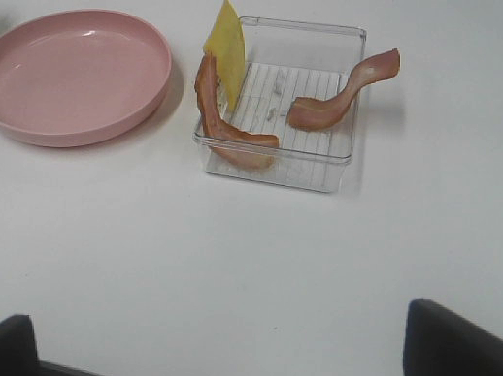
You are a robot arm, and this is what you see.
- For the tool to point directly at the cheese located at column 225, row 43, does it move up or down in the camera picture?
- up
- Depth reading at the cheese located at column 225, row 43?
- 45.1 cm
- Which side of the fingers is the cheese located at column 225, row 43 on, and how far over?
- 1.9 cm to the right
